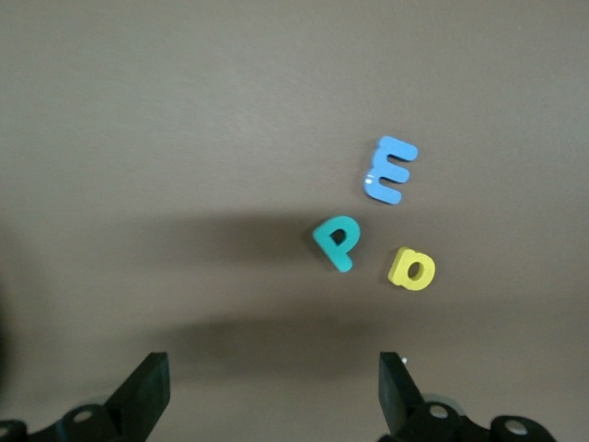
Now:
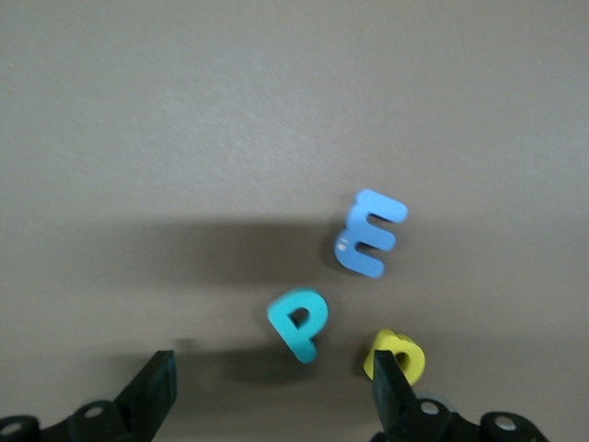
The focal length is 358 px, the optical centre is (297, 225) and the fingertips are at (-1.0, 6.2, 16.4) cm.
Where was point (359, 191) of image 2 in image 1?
[380, 138]
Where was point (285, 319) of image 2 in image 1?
[327, 239]
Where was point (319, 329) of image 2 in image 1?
[354, 245]
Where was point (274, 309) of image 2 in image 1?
[318, 232]
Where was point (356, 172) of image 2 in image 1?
[377, 123]
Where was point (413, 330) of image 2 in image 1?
[426, 245]
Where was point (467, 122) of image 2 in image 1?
[463, 79]
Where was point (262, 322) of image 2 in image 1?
[309, 242]
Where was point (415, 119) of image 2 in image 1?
[422, 79]
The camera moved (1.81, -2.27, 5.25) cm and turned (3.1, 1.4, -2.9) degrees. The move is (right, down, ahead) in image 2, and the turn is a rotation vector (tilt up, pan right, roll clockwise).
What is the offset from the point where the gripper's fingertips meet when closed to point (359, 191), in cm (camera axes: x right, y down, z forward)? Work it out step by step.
In image 1: (380, 138)
Lens distortion: small
Corrected for the turn = (380, 138) rotated by (-3.1, -1.4, 2.9) degrees = (374, 163)
Disparity in y = 163 - 191 = -28 px
Pixels from centre = 163 - 225 = -62 px
Depth = (focal length · move down - pixels from centre · move ahead) / disparity = (358 · (-2.27) - (-62) · 5.25) / (-28) = (-812.66 - (-325.5)) / (-28) = -487.16 / (-28) = 17.4 cm
Right of the camera = (x - centre x) · depth / focal length = (359 - 297) · 17.4 / 358 = 3.0 cm
Down from the camera = (y - centre y) · depth / focal length = (191 - 225) · 17.4 / 358 = -1.7 cm
From the fingertips = (right, down, depth) - fingertips = (3.0, -1.7, 17.4) - (-1.0, 6.2, 16.4) = (4.0, -7.9, 1.0) cm
If I closed now, would that point be between the fingertips? no
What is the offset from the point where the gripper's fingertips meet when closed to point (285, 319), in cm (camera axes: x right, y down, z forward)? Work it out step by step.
In image 1: (327, 239)
Lens distortion: small
Corrected for the turn = (327, 239) rotated by (-3.1, -1.4, 2.9) degrees = (317, 260)
Disparity in y = 260 - 319 = -59 px
Pixels from centre = 260 - 225 = 35 px
Depth = (focal length · move down - pixels from centre · move ahead) / disparity = (358 · (-2.27) - 35 · 5.25) / (-59) = (-812.66 - 183.75) / (-59) = -996.41 / (-59) = 16.9 cm
Right of the camera = (x - centre x) · depth / focal length = (285 - 297) · 16.9 / 358 = -0.6 cm
Down from the camera = (y - centre y) · depth / focal length = (319 - 225) · 16.9 / 358 = 4.4 cm
From the fingertips = (right, down, depth) - fingertips = (-0.6, 4.4, 16.9) - (-1.0, 6.2, 16.4) = (0.4, -1.8, 0.5) cm
If I closed now, would that point be between the fingertips? maybe
